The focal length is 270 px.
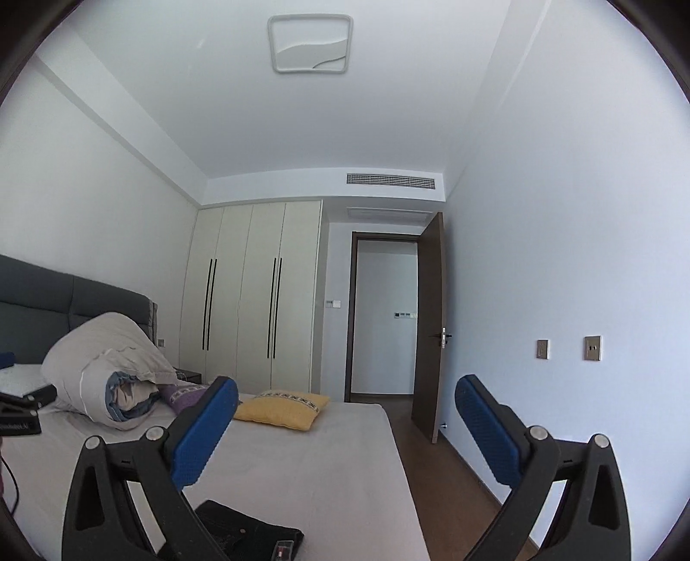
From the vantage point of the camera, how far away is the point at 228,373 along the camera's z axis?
2.867 metres

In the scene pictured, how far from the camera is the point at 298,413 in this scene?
45.45 inches

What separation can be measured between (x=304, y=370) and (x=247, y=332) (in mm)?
800

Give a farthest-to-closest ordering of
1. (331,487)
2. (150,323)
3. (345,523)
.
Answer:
(150,323)
(331,487)
(345,523)

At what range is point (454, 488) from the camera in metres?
1.415

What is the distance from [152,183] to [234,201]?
119.4cm

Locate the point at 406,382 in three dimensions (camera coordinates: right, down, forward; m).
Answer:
(0.959, 1.340, 4.019)

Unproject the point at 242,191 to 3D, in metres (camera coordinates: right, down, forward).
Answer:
(-1.390, -1.428, 3.154)

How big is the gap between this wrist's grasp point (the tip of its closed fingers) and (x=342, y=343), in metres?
3.618

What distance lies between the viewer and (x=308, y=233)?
3.140m

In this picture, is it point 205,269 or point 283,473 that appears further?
point 205,269

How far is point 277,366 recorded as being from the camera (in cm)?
287.5

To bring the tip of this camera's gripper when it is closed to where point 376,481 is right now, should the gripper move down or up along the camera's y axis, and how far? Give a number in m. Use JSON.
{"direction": "down", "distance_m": 0.491}

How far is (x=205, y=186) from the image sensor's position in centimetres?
319.7

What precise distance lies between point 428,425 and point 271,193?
335.8 cm

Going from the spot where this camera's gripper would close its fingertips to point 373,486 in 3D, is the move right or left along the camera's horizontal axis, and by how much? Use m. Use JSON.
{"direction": "right", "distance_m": 0.074}

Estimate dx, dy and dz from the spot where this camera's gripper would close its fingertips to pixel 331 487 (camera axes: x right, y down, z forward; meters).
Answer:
(-0.042, 0.484, 0.469)

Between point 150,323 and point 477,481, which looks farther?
point 150,323

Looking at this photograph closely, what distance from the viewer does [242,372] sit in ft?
9.405

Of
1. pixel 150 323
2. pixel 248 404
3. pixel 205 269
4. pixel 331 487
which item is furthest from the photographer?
pixel 205 269

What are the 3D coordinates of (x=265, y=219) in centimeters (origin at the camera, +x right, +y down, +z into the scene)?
(-103.5, -100.5, 317.6)

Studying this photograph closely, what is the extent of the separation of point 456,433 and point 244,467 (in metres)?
2.108

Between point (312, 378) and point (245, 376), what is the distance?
0.793 meters

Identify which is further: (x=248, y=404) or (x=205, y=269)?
(x=205, y=269)

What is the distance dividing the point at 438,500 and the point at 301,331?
221.1 cm

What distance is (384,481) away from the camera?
0.628 metres

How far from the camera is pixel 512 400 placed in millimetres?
1307
